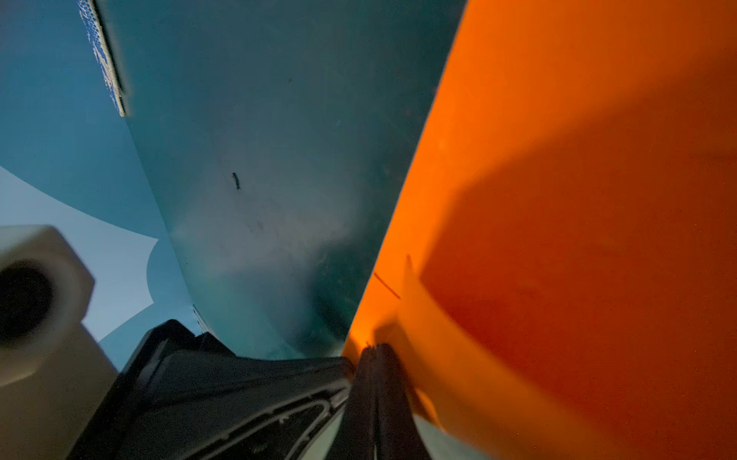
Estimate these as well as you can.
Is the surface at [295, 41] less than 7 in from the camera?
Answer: Yes
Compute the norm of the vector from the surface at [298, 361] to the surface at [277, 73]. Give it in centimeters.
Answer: Approximately 9.9 cm.
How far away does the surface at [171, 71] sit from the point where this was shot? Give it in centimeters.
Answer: Close to 17.7 cm.
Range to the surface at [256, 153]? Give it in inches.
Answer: Depth: 4.8 in.
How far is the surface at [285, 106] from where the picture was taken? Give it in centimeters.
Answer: I'd say 9.4 cm.
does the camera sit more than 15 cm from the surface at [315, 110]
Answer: No
